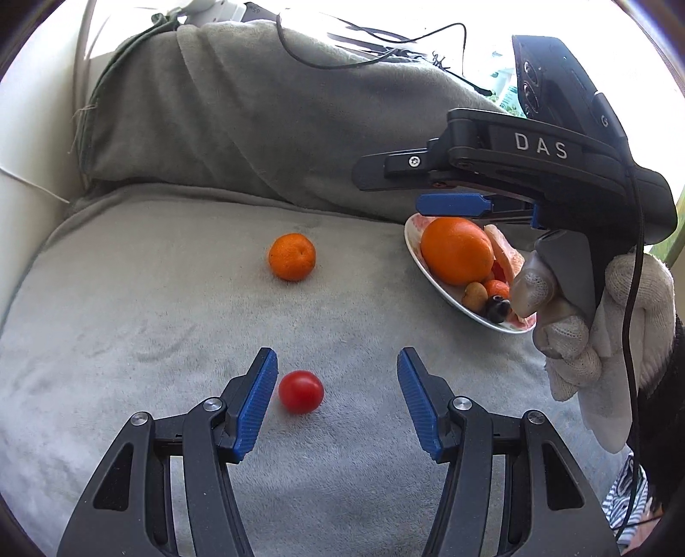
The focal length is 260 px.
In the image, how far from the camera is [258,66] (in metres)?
0.16

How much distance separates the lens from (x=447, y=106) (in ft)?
0.67

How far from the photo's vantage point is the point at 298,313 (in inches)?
7.34

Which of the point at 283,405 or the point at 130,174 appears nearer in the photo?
the point at 283,405

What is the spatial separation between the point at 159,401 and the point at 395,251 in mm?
248

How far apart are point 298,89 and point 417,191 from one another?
0.18 metres

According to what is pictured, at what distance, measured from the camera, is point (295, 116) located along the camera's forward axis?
20.5 cm

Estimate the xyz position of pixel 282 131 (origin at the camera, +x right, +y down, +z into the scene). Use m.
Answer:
(-0.052, -0.145, 0.216)

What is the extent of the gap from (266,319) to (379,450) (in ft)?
0.37

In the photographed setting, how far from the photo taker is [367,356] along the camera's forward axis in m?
0.18

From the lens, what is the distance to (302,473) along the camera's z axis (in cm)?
11.1

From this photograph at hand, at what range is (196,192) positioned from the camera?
24.9cm

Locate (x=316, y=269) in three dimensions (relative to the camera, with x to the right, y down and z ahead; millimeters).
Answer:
(-18, -13, 223)

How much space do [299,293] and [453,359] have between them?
133 millimetres

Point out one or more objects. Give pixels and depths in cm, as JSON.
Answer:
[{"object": "mandarin", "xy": [292, 256], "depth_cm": 19.1}, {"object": "red cherry tomato", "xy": [301, 391], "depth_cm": 12.8}, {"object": "grey blanket", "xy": [129, 309], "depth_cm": 14.5}]

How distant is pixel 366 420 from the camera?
142mm

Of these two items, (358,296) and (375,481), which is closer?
(375,481)

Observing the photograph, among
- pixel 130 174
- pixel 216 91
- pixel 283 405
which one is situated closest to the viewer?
pixel 283 405
